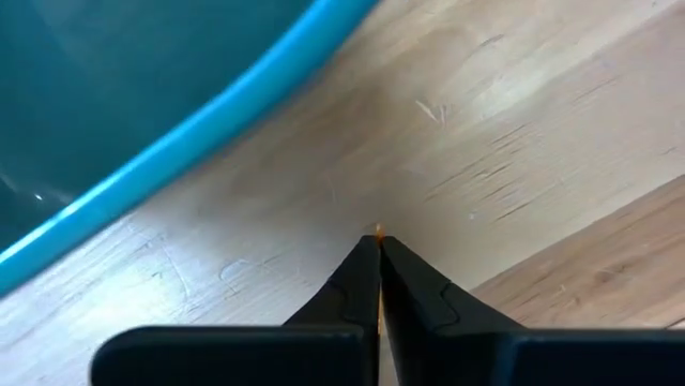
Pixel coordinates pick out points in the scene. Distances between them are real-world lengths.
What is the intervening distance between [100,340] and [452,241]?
0.405 feet

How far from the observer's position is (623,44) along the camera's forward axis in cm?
8.7

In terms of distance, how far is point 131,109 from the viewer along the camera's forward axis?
0.100 meters

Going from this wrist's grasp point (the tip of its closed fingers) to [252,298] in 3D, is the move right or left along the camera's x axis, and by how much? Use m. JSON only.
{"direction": "left", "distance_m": 0.040}

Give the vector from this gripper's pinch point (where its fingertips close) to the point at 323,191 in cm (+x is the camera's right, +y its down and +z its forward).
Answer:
(-1.6, -2.0, -0.9)

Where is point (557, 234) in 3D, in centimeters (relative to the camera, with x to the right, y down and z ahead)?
(6.2, 1.1, 10.1)

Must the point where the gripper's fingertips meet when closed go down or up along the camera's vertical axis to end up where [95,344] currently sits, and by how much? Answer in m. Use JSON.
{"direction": "down", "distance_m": 0.033}

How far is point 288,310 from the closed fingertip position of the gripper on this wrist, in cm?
3.3

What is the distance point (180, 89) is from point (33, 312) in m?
0.093

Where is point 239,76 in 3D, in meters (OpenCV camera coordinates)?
(-0.030, -0.034, 0.097)

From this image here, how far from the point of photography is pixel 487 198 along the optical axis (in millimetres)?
99

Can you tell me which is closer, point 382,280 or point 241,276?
point 382,280

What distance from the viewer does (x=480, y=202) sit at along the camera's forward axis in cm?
9.9

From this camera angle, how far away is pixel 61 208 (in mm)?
107

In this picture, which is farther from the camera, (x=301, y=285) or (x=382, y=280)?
(x=301, y=285)

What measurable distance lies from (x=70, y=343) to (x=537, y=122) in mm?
166

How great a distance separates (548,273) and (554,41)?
65 mm

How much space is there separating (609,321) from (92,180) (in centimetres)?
16.6

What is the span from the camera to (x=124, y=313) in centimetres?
11.6

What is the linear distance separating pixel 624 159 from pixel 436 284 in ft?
0.225

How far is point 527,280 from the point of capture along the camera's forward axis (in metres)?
0.105

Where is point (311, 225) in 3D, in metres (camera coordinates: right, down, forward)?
(-0.010, 0.009, 0.104)

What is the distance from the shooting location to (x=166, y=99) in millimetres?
99

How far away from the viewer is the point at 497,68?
0.090m
